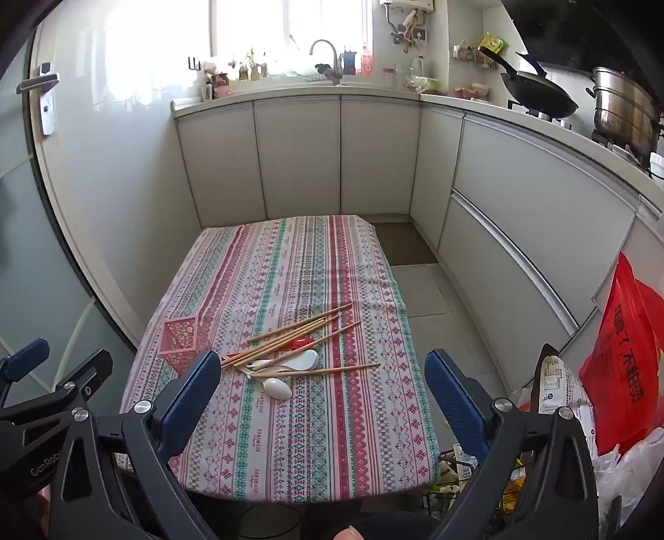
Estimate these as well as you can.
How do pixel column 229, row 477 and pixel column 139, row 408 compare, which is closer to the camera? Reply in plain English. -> Pixel column 139, row 408 is nearer.
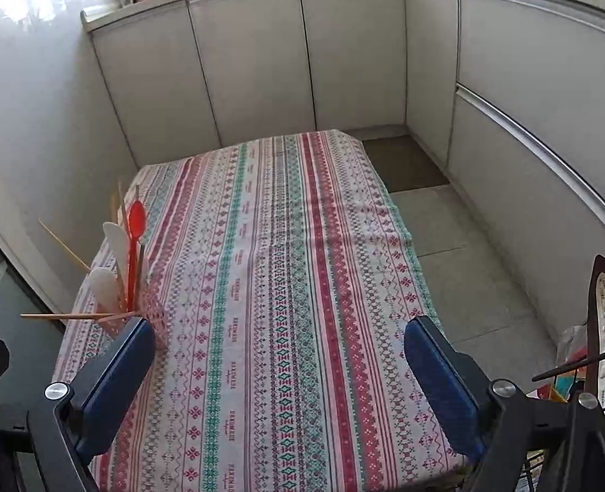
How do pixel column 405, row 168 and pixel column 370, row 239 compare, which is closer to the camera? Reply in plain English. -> Pixel column 370, row 239 is nearer.
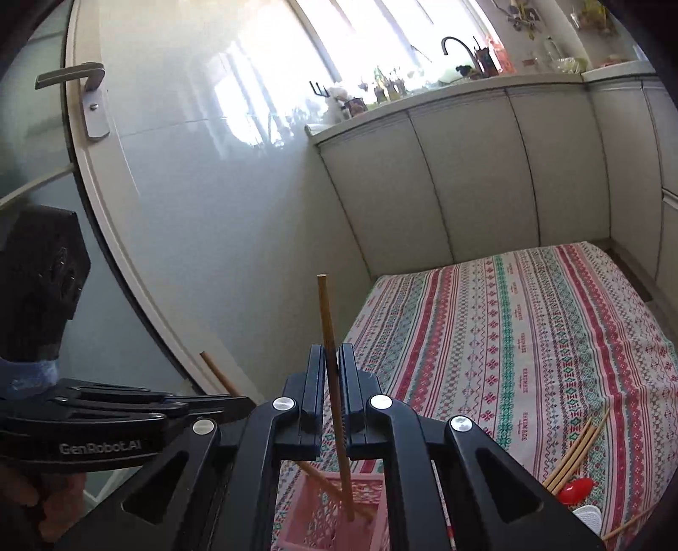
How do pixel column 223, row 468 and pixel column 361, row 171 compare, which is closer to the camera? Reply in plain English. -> Pixel column 223, row 468 is nearer.
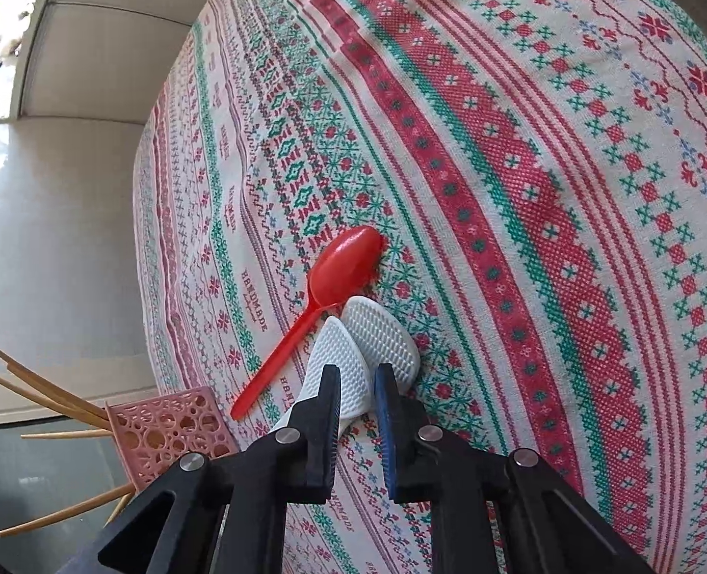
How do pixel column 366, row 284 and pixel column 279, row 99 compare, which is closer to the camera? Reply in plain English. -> Pixel column 366, row 284 is nearer.
